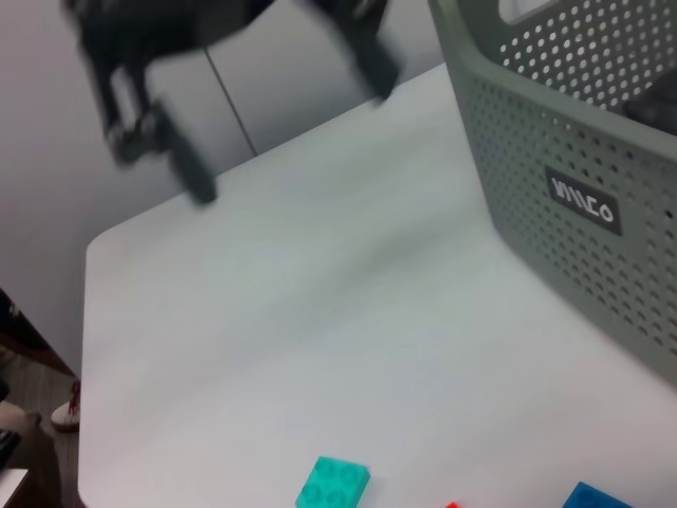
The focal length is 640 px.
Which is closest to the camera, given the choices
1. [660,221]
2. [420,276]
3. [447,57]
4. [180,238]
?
[660,221]

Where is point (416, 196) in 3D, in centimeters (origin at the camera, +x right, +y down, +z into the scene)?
(6.3, -5.4, 56.3)

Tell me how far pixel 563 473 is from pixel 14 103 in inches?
26.94

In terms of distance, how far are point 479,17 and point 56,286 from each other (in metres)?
0.678

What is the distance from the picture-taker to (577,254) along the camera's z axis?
13.75 inches

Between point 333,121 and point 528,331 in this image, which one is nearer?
point 528,331

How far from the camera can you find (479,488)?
0.330 metres

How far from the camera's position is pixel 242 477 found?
0.392 m

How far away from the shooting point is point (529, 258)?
0.422 m

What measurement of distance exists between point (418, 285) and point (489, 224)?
0.252ft

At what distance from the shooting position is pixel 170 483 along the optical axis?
41.0 cm

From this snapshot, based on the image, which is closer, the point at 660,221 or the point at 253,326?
the point at 660,221

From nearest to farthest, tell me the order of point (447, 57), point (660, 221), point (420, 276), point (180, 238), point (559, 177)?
point (660, 221) < point (559, 177) < point (447, 57) < point (420, 276) < point (180, 238)

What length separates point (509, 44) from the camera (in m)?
0.458

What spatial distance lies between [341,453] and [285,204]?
315 mm

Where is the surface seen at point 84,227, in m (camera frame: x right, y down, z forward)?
(-0.334, -0.040, 0.826)

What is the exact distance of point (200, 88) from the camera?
0.765m

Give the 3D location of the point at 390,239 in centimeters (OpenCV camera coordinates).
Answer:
(3.8, -1.5, 52.6)

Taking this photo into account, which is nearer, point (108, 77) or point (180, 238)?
point (108, 77)

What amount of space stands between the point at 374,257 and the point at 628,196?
26.0 cm

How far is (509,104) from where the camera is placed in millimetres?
339

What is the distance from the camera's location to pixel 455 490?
1.095ft

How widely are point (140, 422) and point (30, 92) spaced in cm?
44.4
